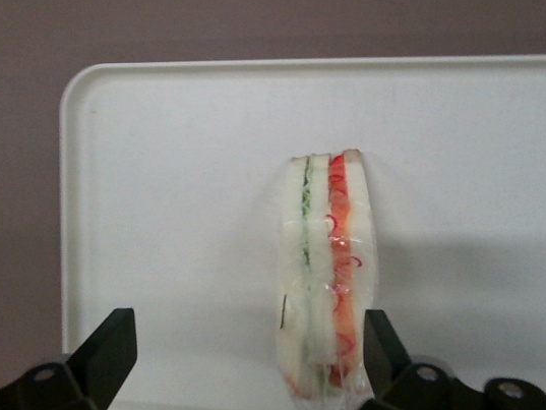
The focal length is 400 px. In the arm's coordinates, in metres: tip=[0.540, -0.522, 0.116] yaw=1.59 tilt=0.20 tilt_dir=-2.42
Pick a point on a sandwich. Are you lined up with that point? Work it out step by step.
Sandwich: at (325, 276)
Where the gripper would land: (285, 262)
Error right in the image ≈ 0.029 m
Error up in the image ≈ 0.007 m (measured in the arm's xy plane; from this camera angle, the point appears below the landing spot)
Image right, in the arm's axes = (cos(yaw), sin(yaw)) = (cos(1.59), sin(1.59)) = (-0.019, 1.000)
Image up, in the arm's axes = (-sin(yaw), cos(yaw)) = (-1.000, -0.019)
Move = error right * image right + error up * image up = 0.029 * (-0.019, 1.000) + 0.007 * (-1.000, -0.019) = (-0.008, 0.029) m
Target = tip + move = (0.540, -0.522) + (-0.008, 0.029) = (0.532, -0.493) m
Distance to move = sqrt((-0.008)^2 + 0.029^2) = 0.030 m
Lined up (within 0.02 m)? 0.030 >= 0.02, so no
